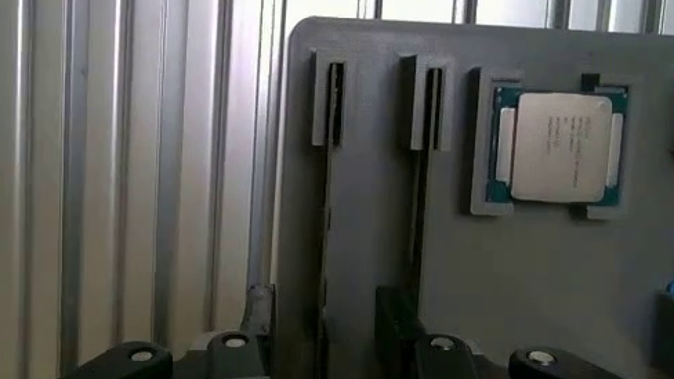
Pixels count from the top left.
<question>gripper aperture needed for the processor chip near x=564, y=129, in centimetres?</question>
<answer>Around 3.8 centimetres.</answer>
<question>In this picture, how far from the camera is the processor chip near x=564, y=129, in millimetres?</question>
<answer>Around 209 millimetres.</answer>
